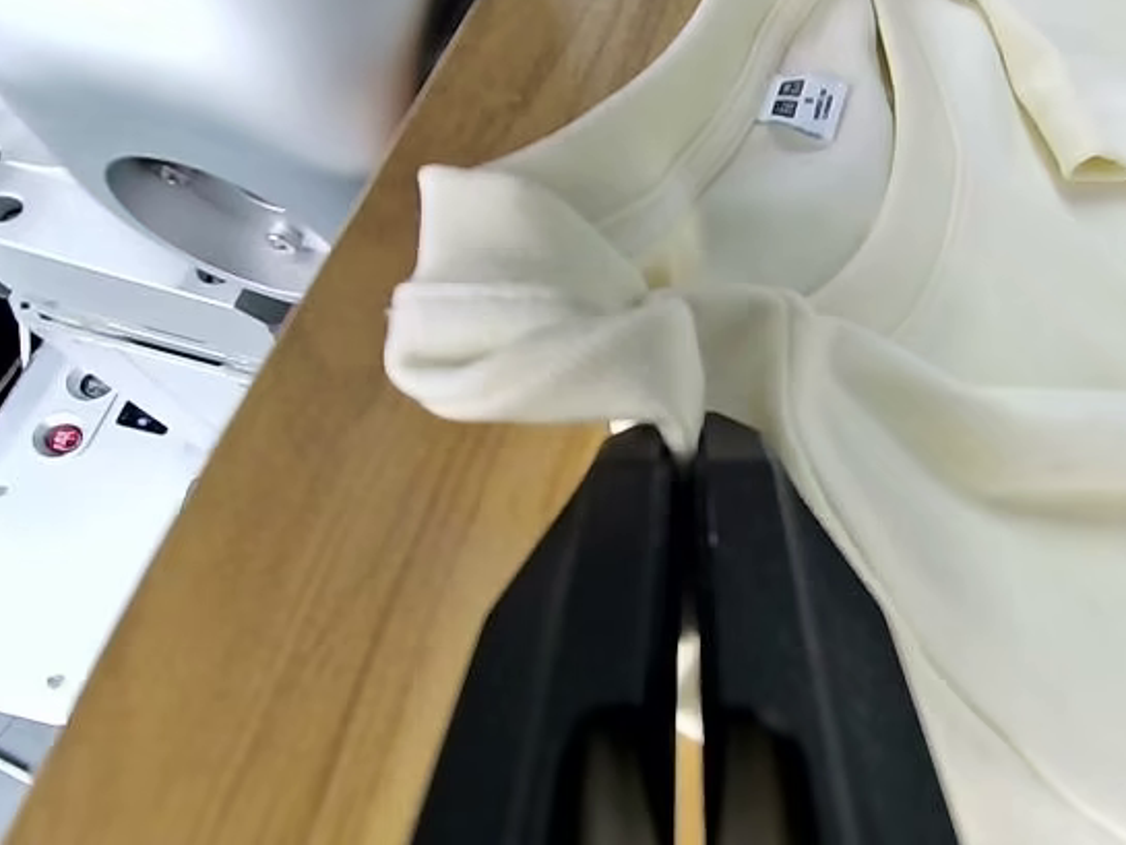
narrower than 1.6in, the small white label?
Yes.

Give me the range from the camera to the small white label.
The distance from the camera to the small white label is 6.2in.

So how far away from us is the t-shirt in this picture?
The estimated depth of the t-shirt from the camera is 5.9in.

